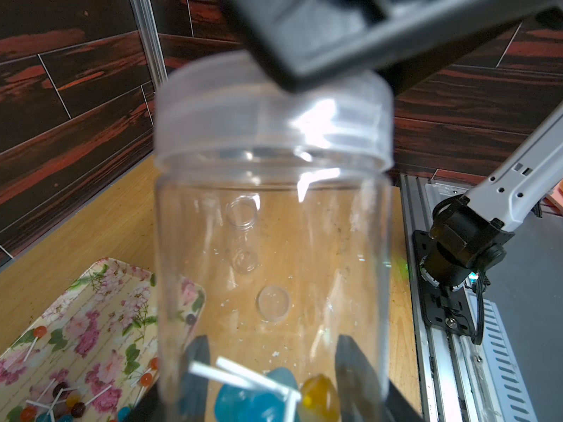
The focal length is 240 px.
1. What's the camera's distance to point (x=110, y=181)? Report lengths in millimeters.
588mm.
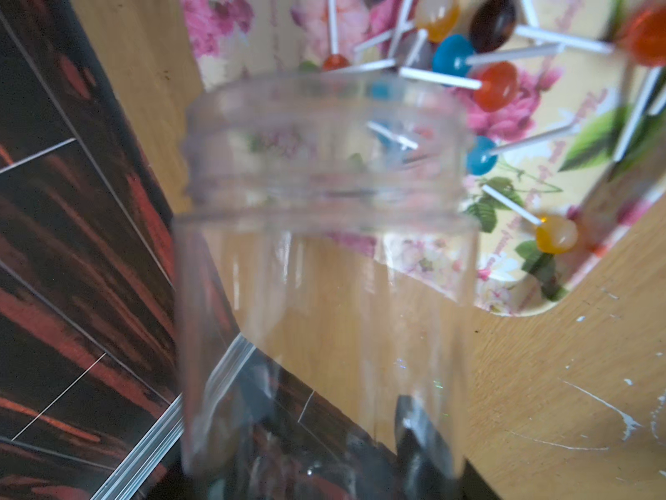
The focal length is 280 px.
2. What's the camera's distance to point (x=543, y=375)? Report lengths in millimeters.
191mm.
